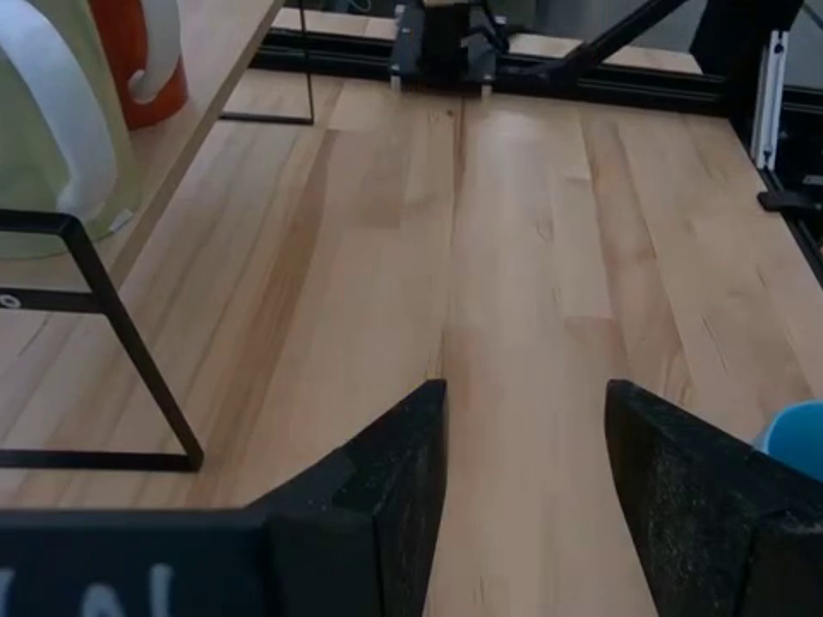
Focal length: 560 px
<question>Would the gripper still be short of the handle seen at column 38, row 52 after advancing 4 cm in the direction it points? Format: JSON</question>
<answer>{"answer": true}</answer>
<question>The handle seen at column 38, row 52 sits on which side of the fingers, left or right? Format: JSON</question>
<answer>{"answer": "left"}</answer>
<question>Would you say the end effector should go up or down, in its camera view, to point directly at the handle seen at column 38, row 52? Format: JSON</question>
<answer>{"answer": "up"}</answer>
